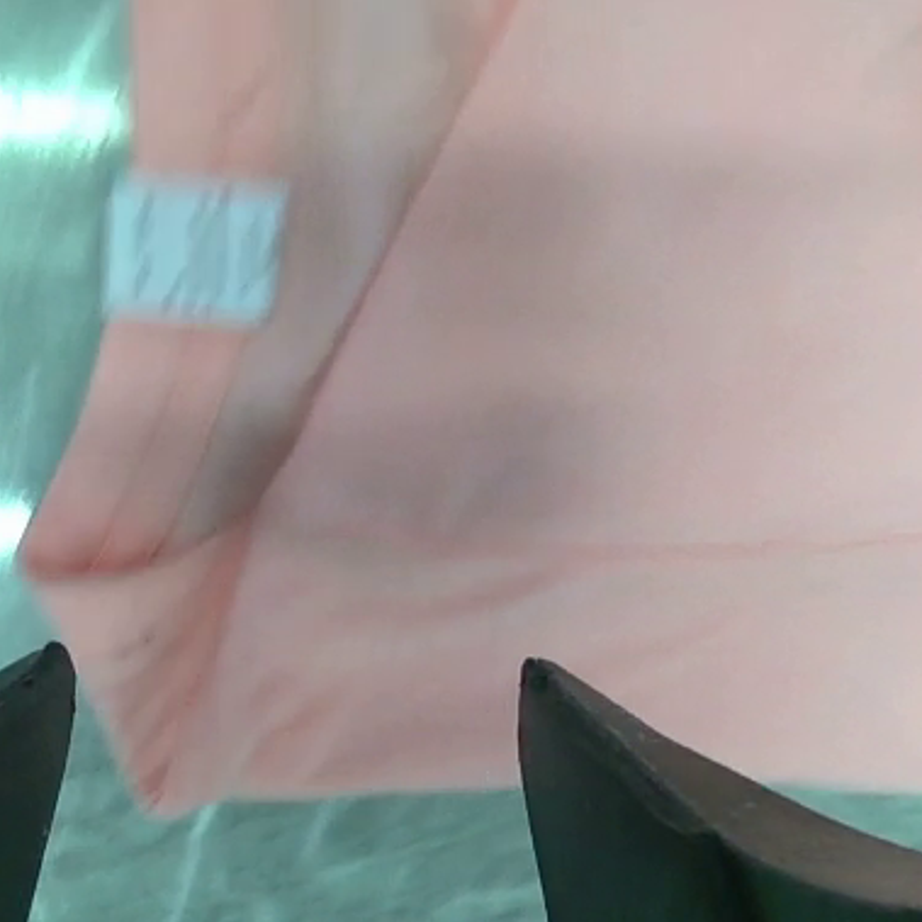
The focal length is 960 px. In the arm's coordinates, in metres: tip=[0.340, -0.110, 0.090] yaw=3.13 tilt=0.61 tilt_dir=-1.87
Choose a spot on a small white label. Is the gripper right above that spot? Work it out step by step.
Small white label: at (190, 242)
Where the gripper would land: (245, 547)
Offset right in the picture ≈ -0.011 m
Offset up in the picture ≈ 0.066 m
Picture right, in the arm's axes = (cos(yaw), sin(yaw)) = (cos(3.13), sin(3.13)) = (-1.000, 0.012)
Picture up, in the arm's axes = (-sin(yaw), cos(yaw)) = (-0.012, -1.000)
Move = offset right * picture right + offset up * picture up = -0.011 * (-1.000, 0.012) + 0.066 * (-0.012, -1.000) = (0.010, -0.066) m
New position = tip + move = (0.340, -0.110) + (0.010, -0.066) = (0.350, -0.176) m
Distance to move = sqrt(0.010^2 + (-0.066)^2) = 0.067 m
Lined up (within 0.02 m)? 0.067 >= 0.02, so no
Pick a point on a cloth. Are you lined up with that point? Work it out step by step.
Cloth: at (677, 373)
Where the gripper would land: (245, 547)
Offset right in the picture ≈ 0.100 m
Offset up in the picture ≈ 0.038 m
Picture right, in the arm's axes = (cos(yaw), sin(yaw)) = (cos(3.13), sin(3.13)) = (-1.000, 0.012)
Picture up, in the arm's axes = (-sin(yaw), cos(yaw)) = (-0.012, -1.000)
Move = offset right * picture right + offset up * picture up = 0.100 * (-1.000, 0.012) + 0.038 * (-0.012, -1.000) = (-0.100, -0.037) m
New position = tip + move = (0.340, -0.110) + (-0.100, -0.037) = (0.240, -0.147) m
Distance to move = sqrt((-0.100)^2 + (-0.037)^2) = 0.107 m
Lined up (within 0.02 m)? 0.107 >= 0.02, so no
